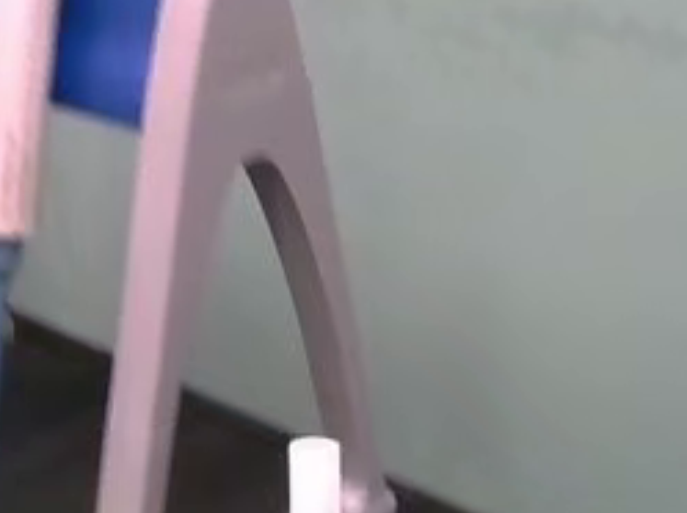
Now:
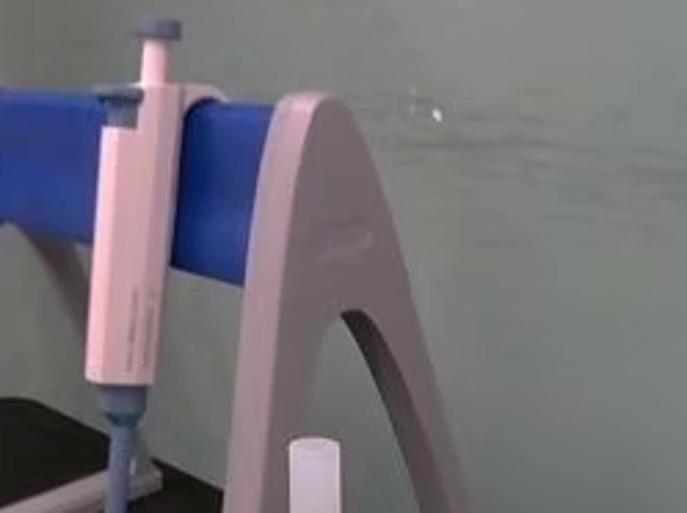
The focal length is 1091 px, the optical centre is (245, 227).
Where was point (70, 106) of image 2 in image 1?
out of view
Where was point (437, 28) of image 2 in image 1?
out of view
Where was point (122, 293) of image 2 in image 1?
out of view
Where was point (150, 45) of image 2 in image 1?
out of view
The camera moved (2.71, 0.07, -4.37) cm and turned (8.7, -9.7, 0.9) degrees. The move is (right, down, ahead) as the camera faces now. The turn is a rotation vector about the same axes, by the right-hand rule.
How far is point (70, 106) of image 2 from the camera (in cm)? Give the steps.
Same point in image 1: out of view, so can't triangulate
Depth by eye: about 52.2 cm
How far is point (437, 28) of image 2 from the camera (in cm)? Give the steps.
Same point in image 1: out of view, so can't triangulate
Depth by eye: about 80.7 cm
